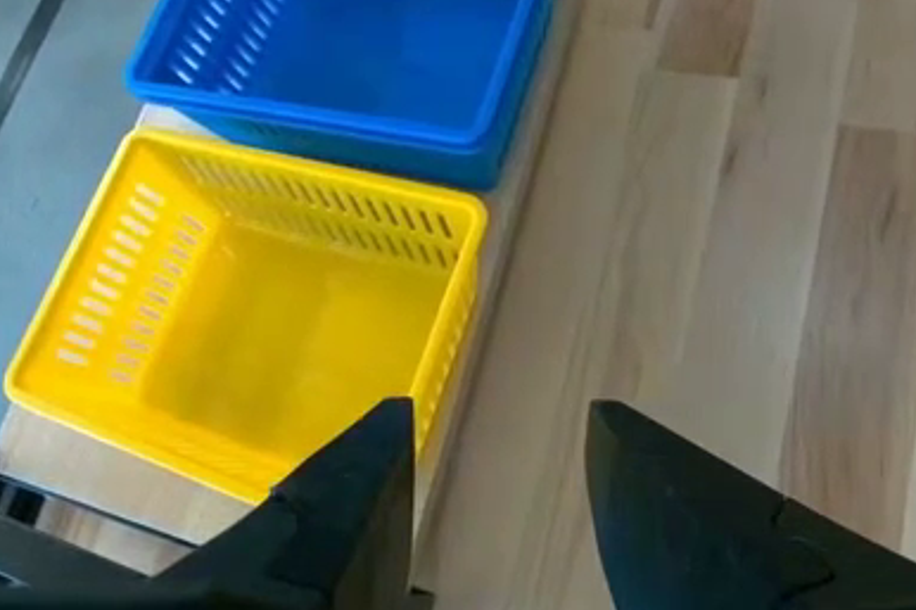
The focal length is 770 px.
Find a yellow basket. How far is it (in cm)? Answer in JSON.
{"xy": [262, 295], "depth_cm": 33.6}
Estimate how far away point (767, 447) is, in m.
0.30
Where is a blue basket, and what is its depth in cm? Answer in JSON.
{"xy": [352, 20], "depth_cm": 36.9}
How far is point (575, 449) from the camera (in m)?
0.32
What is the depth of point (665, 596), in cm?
7.9
